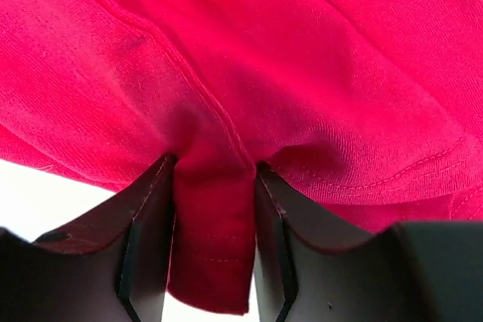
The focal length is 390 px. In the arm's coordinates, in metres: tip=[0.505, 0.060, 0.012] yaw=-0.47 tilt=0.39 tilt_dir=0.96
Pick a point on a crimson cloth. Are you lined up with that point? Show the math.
Crimson cloth: at (96, 23)
Spot straight below the gripper: (209, 163)
Gap right in the image ≈ -0.033 m
Gap up in the image ≈ 0.056 m
Image right, in the arm's axes = (cos(yaw), sin(yaw)) = (cos(-0.47), sin(-0.47)) = (0.892, -0.453)
Image up, in the arm's axes = (-sin(yaw), cos(yaw)) = (0.453, 0.892)
Move = gap right · image right + gap up · image up = -0.033 · (0.892, -0.453) + 0.056 · (0.453, 0.892) = (-0.004, 0.065) m
Goal = tip + move = (0.505, 0.060) + (-0.004, 0.065) = (0.501, 0.125) m
Length of the move = √((-0.004)² + 0.065²) = 0.065 m
Lined up (within 0.02 m)? 0.065 ≥ 0.02, so no
